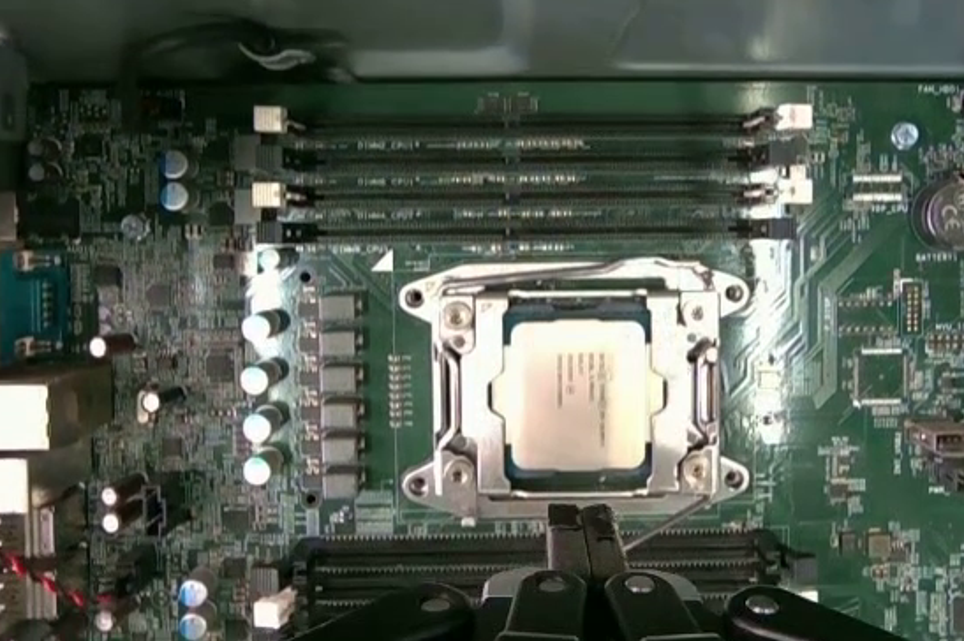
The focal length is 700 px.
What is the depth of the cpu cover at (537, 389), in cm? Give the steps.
Real span ≈ 8.3 cm
Opposite edges: (433, 392), (722, 384)
Span in pixels = sqrt((722 - 433)^2 + (392 - 384)^2) = 289 px
Distance from the camera = focal length * real span / span in pixels = 700 * 8.3 / 289 = 20.1 cm
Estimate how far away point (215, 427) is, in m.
0.204
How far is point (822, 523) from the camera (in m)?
0.209
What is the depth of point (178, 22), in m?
0.160
